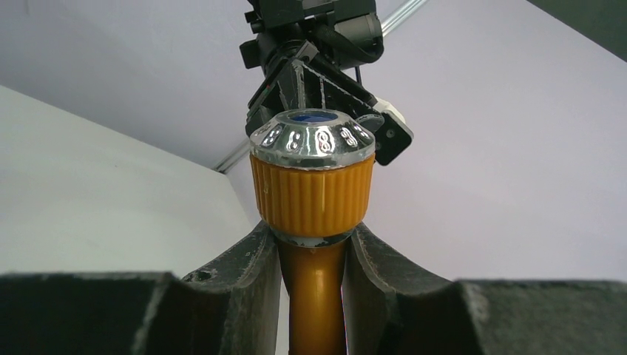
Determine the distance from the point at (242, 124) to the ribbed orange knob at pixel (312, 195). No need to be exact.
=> I'd say 90 centimetres.
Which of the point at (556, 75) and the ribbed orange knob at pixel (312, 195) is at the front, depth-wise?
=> Closer: the ribbed orange knob at pixel (312, 195)
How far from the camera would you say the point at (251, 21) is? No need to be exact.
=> Estimated at 29 centimetres.
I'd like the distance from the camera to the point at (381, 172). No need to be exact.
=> 83 centimetres or so.
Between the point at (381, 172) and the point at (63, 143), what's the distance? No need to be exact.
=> Approximately 67 centimetres.
